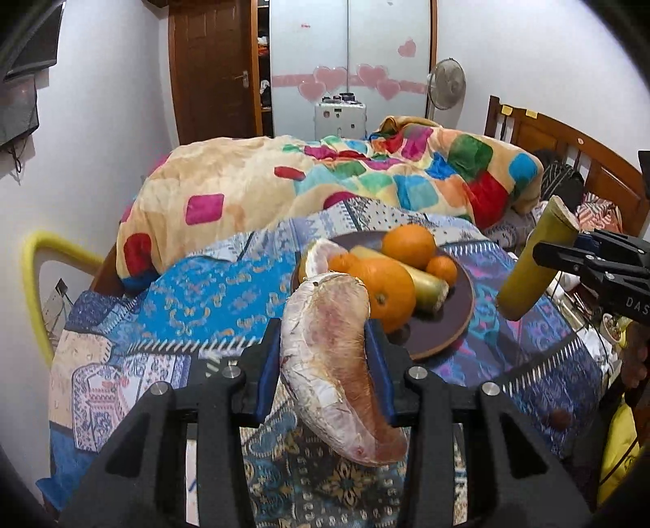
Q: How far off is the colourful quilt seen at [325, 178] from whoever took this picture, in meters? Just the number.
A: 0.530
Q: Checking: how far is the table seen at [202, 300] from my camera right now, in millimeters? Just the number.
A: 261
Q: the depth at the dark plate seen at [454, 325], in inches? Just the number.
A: 8.1
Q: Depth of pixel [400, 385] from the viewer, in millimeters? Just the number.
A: 73
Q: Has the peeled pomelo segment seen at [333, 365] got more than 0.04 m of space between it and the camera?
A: Yes
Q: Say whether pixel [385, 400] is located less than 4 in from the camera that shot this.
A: Yes
